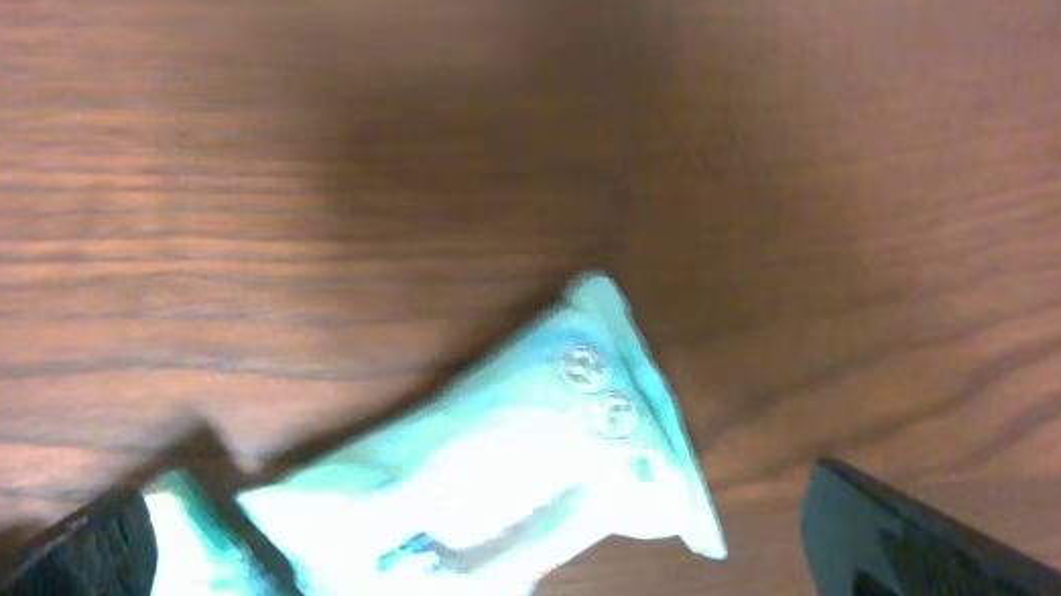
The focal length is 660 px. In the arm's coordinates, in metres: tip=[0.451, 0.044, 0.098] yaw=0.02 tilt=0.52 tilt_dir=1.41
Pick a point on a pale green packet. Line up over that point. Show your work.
Pale green packet: at (537, 464)
Spot straight below the gripper: (431, 452)
Offset right in the picture ≈ 0.027 m
Offset up in the picture ≈ -0.003 m
Picture right, in the arm's axes = (cos(yaw), sin(yaw)) = (cos(0.02), sin(0.02)) = (1.000, 0.020)
Picture up, in the arm's axes = (-sin(yaw), cos(yaw)) = (-0.020, 1.000)
Move = offset right × picture right + offset up × picture up = 0.027 × (1.000, 0.020) + (-0.003) × (-0.020, 1.000) = (0.027, -0.002) m
Target = tip + move = (0.451, 0.044) + (0.027, -0.002) = (0.478, 0.042) m
Distance to move = √(0.027² + (-0.002)²) = 0.027 m
Lined up to begin with (within 0.02 m)? 0.027 ≥ 0.02, so no
